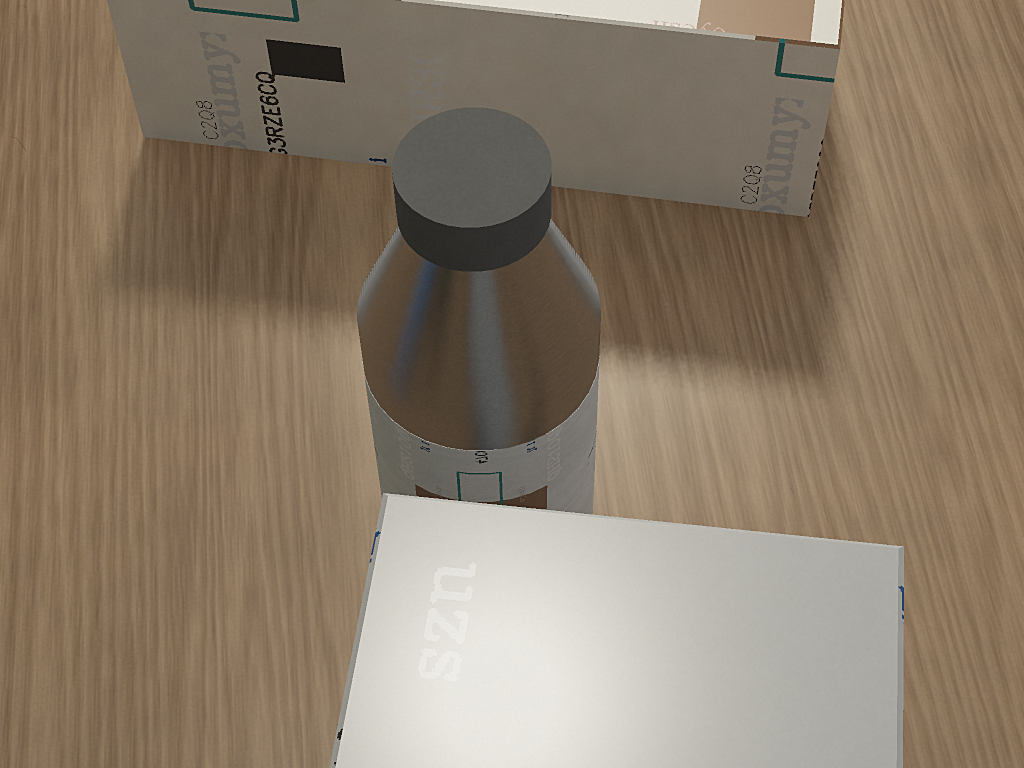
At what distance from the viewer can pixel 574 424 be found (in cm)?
38.3

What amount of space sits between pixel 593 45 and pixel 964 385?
0.135 metres

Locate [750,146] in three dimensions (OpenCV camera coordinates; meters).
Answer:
(0.066, -0.066, 0.501)

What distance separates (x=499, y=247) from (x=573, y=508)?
0.307ft

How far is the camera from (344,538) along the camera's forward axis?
46.4 centimetres

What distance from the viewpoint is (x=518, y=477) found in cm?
38.5

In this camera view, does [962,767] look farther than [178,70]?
No

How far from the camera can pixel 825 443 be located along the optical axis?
478mm

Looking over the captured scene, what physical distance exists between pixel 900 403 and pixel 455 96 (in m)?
0.148

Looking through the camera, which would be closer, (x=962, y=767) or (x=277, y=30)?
(x=962, y=767)

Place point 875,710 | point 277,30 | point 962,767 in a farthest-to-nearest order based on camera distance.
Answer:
1. point 277,30
2. point 962,767
3. point 875,710

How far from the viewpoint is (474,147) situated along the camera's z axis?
0.343 metres

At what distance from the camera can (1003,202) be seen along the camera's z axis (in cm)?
52.4

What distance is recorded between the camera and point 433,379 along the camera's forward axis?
0.360 meters

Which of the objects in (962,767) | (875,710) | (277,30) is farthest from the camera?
(277,30)

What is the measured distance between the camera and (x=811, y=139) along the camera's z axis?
0.495m

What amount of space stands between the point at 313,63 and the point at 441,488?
165 millimetres

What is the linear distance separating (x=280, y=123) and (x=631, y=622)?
13.57 inches

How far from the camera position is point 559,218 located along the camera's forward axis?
52.3 centimetres

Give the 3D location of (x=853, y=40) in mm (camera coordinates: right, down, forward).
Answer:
(106, -106, 562)

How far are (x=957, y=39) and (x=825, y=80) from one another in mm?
106

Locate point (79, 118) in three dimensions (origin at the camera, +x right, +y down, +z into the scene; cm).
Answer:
(-13.1, -8.0, 54.8)

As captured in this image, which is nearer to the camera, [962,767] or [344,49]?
[962,767]
